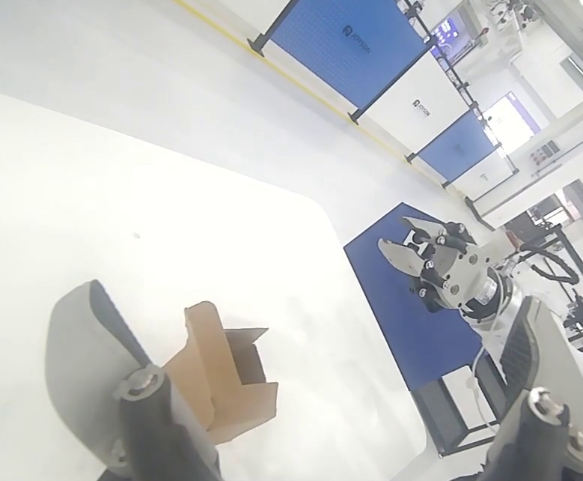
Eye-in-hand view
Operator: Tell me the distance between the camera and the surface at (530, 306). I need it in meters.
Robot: 0.102 m
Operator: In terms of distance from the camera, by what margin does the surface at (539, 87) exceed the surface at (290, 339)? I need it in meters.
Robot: 5.043 m
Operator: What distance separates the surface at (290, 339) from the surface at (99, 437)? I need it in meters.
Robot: 0.486 m
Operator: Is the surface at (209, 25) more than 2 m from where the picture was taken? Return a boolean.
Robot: true
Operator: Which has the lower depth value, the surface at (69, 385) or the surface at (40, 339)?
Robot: the surface at (69, 385)
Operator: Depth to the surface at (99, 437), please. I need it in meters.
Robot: 0.076 m
